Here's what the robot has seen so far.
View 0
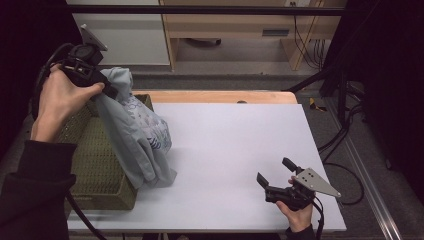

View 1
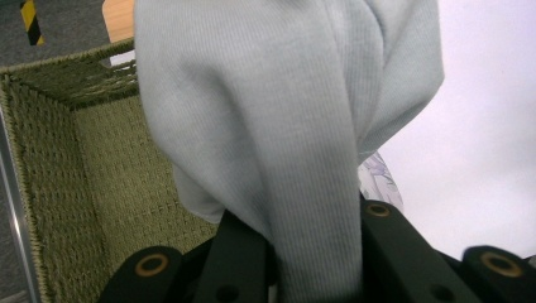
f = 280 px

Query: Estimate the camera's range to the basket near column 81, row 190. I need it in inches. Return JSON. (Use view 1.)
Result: {"result_in": 14.4}
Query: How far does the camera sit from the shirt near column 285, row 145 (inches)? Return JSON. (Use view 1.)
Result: {"result_in": 2.4}
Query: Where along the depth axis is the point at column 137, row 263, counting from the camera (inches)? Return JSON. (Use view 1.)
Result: {"result_in": 2.5}
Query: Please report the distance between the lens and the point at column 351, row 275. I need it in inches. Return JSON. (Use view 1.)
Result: {"result_in": 2.6}
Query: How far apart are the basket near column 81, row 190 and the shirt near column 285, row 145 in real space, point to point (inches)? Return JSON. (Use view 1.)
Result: {"result_in": 15.8}
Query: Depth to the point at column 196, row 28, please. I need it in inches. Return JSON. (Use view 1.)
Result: {"result_in": 2.6}
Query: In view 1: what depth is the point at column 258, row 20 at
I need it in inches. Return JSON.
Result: {"result_in": 2.4}
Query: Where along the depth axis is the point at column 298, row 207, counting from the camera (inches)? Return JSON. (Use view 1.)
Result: {"result_in": 2.5}
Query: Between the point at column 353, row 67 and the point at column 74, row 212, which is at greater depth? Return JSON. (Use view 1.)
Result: {"result": "point at column 74, row 212"}
